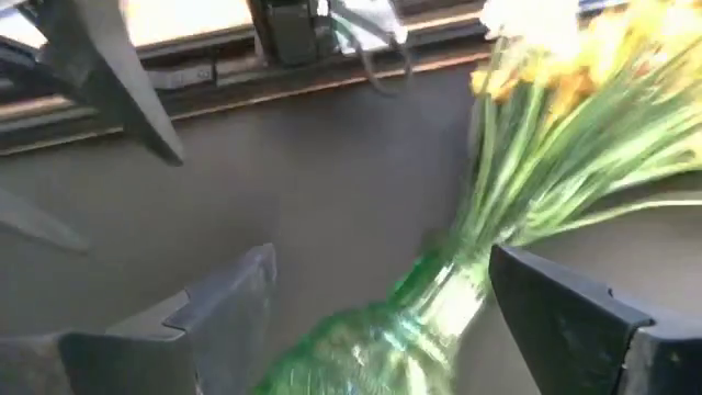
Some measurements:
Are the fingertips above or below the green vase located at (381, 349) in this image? above
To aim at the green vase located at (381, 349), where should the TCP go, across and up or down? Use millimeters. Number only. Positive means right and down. [-2, +48]
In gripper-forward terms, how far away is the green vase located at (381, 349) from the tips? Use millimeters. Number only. 12
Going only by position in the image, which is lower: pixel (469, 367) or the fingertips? pixel (469, 367)
